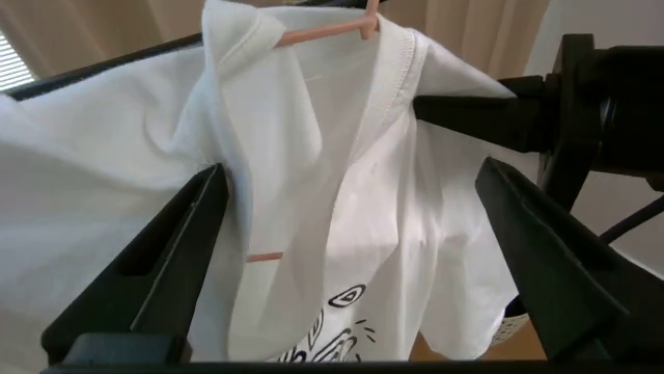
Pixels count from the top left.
<question>What is the depth value of pixel [498, 35]? Tell me briefly.</question>
<answer>About 978 millimetres from the camera.</answer>
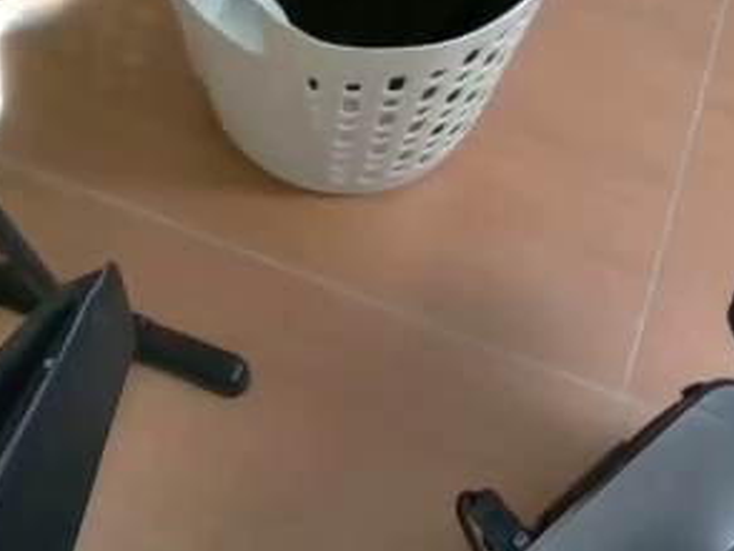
<question>What is the depth value of pixel [652, 144]? Tell me briefly.</question>
<answer>About 996 millimetres from the camera.</answer>
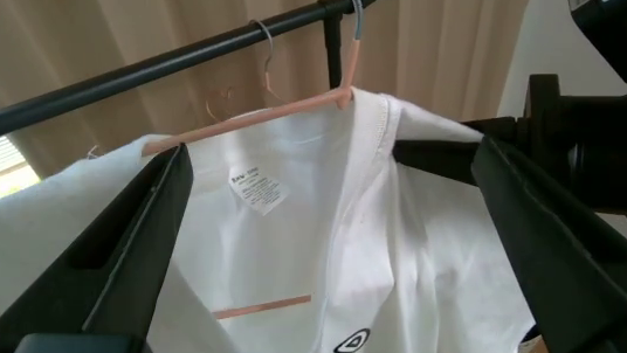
<question>What is the depth value of pixel [257, 9]? Tell me briefly.</question>
<answer>About 598 millimetres from the camera.</answer>
